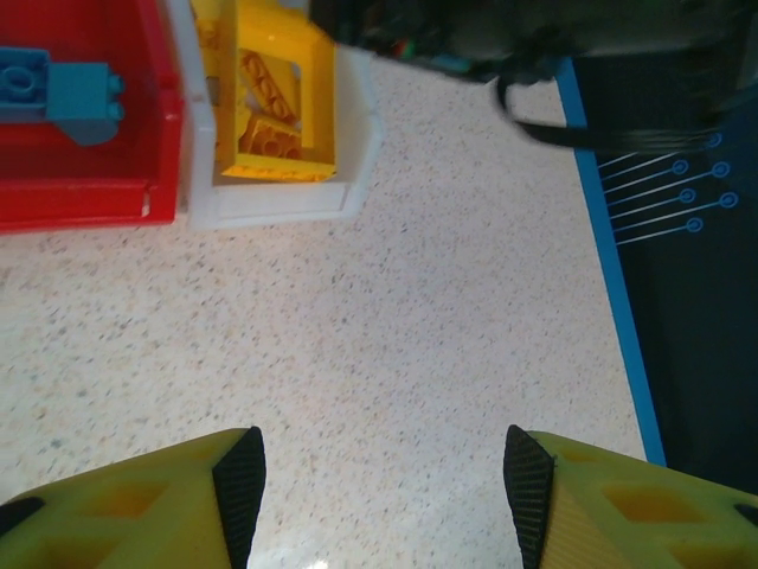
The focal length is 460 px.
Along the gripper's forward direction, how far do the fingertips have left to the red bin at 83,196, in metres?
0.151
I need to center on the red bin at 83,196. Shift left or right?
left
